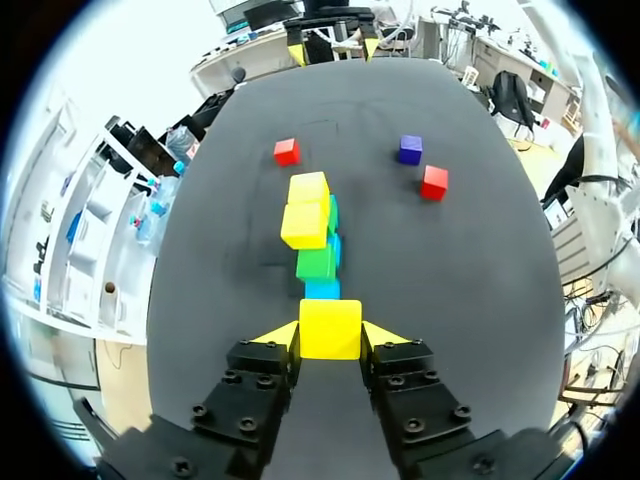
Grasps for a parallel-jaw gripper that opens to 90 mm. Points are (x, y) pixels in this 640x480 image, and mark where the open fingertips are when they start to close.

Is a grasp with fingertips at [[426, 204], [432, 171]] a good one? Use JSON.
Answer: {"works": true}

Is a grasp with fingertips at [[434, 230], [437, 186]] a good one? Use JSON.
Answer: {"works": false, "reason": "finger_hits_object"}

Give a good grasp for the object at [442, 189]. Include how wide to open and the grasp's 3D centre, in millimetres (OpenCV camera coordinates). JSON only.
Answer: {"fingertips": [[413, 182], [450, 192]], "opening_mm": 52, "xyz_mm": [134, -75, 246]}

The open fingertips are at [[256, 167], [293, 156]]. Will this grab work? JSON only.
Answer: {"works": false, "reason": "finger_hits_object"}

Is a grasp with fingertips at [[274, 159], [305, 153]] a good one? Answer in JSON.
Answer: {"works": true}

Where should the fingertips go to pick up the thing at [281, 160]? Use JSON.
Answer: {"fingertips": [[270, 159], [309, 150]]}

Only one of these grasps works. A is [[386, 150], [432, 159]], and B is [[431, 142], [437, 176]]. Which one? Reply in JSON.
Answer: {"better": "A", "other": "misses"}

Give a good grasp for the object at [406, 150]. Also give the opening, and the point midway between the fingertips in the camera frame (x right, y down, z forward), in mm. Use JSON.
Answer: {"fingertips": [[391, 152], [426, 157]], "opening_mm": 52, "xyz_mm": [116, -131, 272]}

